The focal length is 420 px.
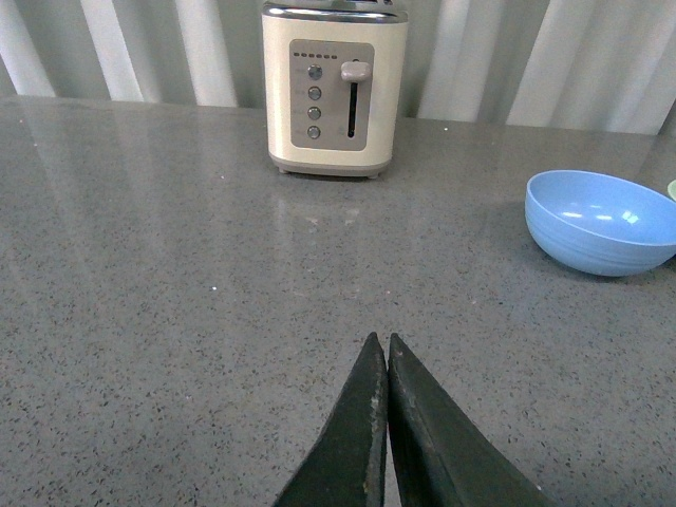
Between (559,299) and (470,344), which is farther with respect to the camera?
(559,299)

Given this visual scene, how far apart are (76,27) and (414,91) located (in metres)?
0.574

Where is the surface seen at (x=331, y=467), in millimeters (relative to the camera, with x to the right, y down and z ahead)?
(-1, 30, 61)

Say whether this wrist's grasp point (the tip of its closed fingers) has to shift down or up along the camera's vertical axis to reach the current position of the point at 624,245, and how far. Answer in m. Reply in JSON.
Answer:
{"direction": "up", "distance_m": 0.032}

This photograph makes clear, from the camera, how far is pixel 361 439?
66 millimetres

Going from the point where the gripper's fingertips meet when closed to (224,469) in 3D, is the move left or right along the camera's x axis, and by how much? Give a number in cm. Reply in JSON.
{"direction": "left", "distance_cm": 6.7}

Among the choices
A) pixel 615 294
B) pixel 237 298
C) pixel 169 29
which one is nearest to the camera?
pixel 237 298

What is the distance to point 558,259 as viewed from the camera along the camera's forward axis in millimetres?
358

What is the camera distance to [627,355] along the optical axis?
0.958 ft

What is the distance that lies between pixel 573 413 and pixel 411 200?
27.9 centimetres

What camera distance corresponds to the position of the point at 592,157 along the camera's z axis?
2.025 ft

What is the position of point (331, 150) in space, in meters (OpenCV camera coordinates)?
(-0.007, -0.121, 0.468)

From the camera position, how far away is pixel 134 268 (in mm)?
350

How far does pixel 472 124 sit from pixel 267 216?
46.1 centimetres

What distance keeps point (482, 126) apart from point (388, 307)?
0.520 meters

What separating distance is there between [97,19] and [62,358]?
0.625 metres

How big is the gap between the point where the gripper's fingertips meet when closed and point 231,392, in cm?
17.9

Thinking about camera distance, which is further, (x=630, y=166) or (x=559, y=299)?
(x=630, y=166)

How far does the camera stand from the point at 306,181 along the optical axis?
503 millimetres

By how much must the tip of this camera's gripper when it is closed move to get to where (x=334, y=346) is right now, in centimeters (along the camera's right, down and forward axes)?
(-1.1, 3.8, 18.6)

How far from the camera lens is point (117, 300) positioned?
1.041 feet

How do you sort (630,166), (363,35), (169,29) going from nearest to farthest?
(363,35), (630,166), (169,29)

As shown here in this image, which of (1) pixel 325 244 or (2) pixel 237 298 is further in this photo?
(1) pixel 325 244

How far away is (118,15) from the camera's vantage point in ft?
2.120

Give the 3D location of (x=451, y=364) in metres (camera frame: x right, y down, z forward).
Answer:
(0.076, 0.070, 0.279)

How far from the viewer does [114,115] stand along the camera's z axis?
0.688m

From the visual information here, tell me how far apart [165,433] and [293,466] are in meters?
0.074
